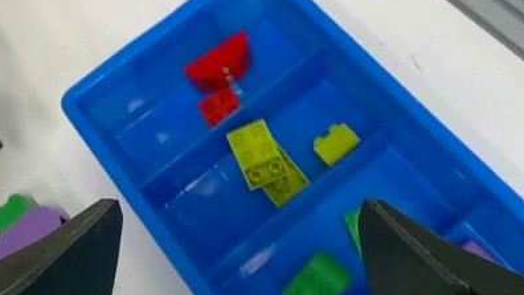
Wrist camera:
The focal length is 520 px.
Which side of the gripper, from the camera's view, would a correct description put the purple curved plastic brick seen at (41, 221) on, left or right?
left
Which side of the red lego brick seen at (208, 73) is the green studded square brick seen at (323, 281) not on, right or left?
left
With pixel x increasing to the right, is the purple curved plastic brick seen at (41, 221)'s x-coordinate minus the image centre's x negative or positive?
negative
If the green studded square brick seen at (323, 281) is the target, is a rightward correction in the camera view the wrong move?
no
